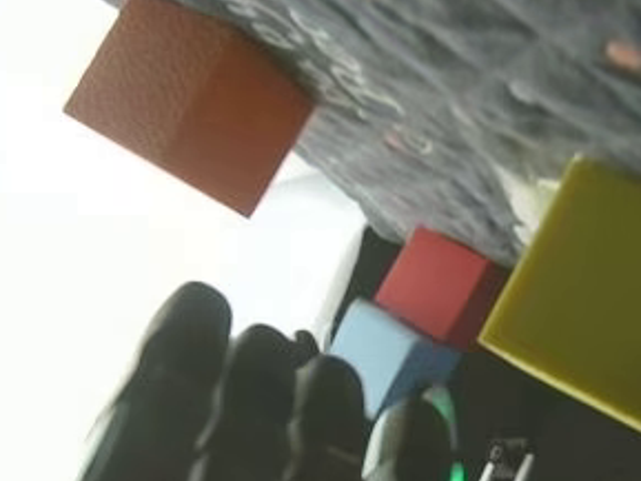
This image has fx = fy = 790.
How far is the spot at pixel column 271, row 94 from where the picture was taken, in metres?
0.35
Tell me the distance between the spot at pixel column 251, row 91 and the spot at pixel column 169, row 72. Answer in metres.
0.03
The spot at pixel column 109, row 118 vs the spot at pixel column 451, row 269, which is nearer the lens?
spot at pixel column 109, row 118
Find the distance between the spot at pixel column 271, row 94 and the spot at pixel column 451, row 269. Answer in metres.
0.28
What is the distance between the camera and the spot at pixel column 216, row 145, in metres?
0.34
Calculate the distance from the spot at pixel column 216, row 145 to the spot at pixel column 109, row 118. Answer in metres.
0.04
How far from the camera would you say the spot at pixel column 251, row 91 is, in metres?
0.35
